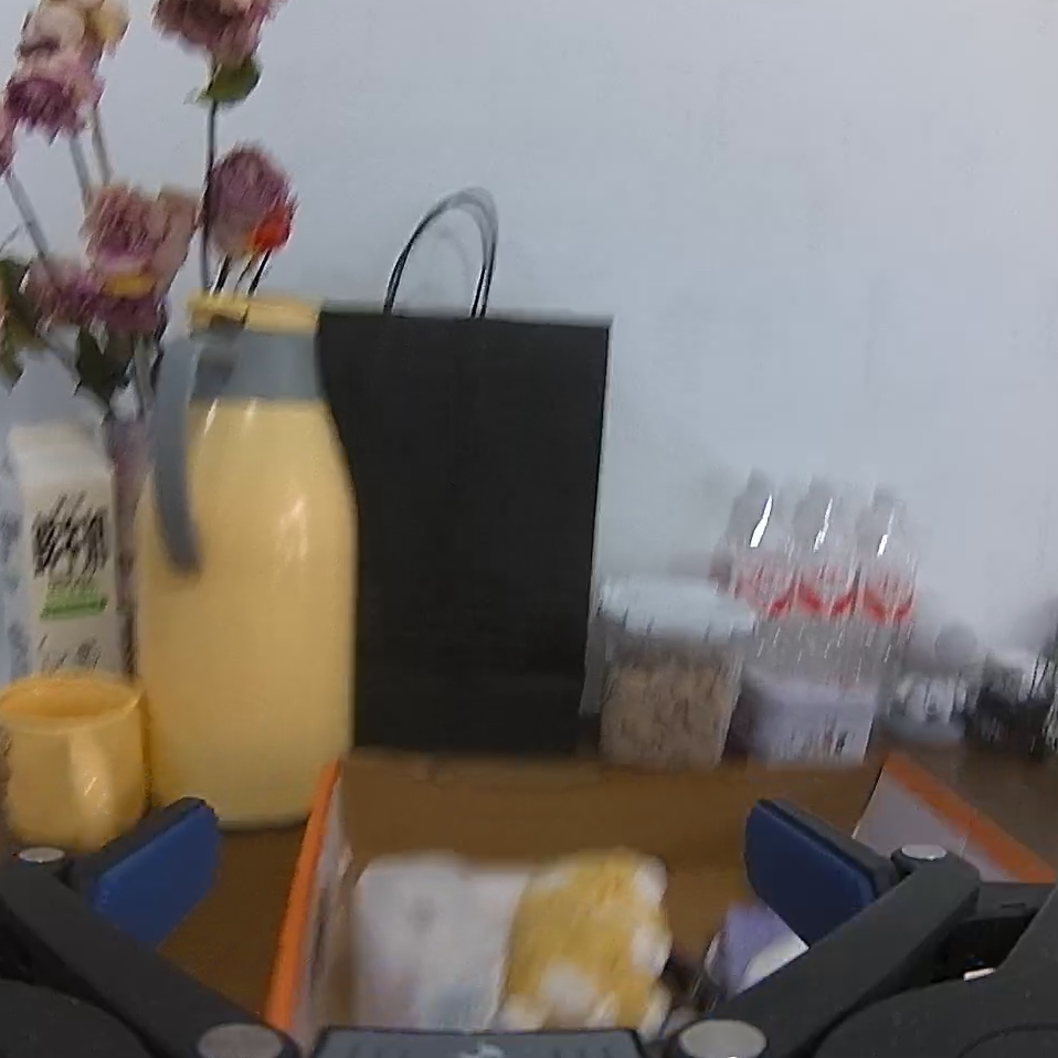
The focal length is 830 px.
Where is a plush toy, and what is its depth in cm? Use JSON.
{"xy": [590, 942], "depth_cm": 26.9}
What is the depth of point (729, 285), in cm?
67.2
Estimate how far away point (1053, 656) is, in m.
0.74
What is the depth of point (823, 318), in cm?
68.0
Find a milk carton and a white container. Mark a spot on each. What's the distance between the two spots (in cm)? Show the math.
Milk carton: pixel (56, 488), depth ≈ 50.9 cm
White container: pixel (676, 637), depth ≈ 59.4 cm
Offset in the image plane ≈ 44.6 cm
Depth offset = 59.4 − 50.9 = 8.5 cm
Straight-line distance = √(offset in the image plane² + depth offset²) = √(44.6² + 8.5²) = 45.4 cm
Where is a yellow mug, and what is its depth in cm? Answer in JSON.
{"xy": [69, 738], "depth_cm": 40.2}
